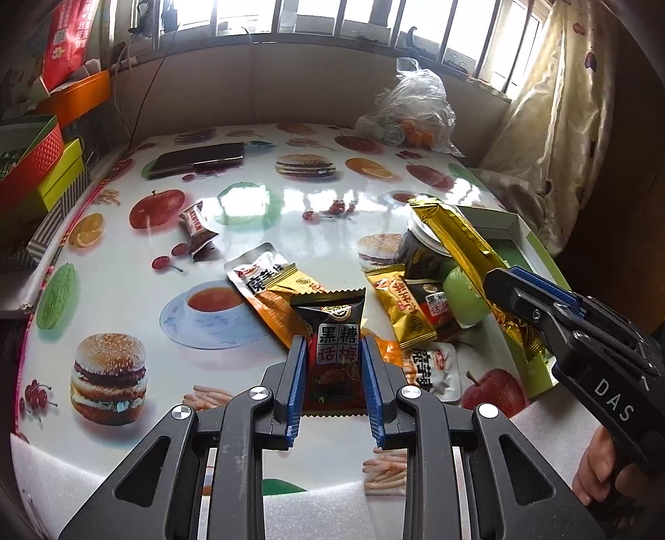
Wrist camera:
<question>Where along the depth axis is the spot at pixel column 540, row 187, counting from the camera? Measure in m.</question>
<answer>0.554 m</answer>
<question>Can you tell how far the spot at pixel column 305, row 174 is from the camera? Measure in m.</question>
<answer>0.357 m</answer>
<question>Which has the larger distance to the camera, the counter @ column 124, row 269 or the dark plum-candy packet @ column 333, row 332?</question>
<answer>the counter</answer>
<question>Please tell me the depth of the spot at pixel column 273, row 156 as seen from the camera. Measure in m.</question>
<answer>0.386 m</answer>
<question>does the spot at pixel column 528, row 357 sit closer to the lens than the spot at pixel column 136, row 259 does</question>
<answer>yes</answer>
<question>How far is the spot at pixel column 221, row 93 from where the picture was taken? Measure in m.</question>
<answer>0.435 m</answer>
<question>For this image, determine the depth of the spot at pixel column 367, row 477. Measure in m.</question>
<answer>0.133 m</answer>
